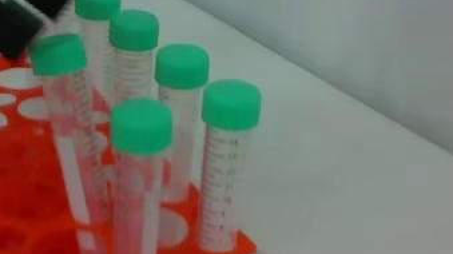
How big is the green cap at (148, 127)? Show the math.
True size ≈ 2.1 cm
Opposite edges: (111, 127), (171, 127)
Apparent size = 171 - 111 = 60 px
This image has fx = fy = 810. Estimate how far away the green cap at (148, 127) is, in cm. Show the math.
Depth = focal length · true size / apparent size = 810 · 2.1 / 60 = 28.4 cm
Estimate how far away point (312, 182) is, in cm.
49.5
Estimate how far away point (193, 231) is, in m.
0.36
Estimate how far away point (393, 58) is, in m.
0.57
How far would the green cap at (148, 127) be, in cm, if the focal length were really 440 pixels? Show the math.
Depth = focal length · true size / apparent size = 440 · 2.1 / 60 = 15.4 cm
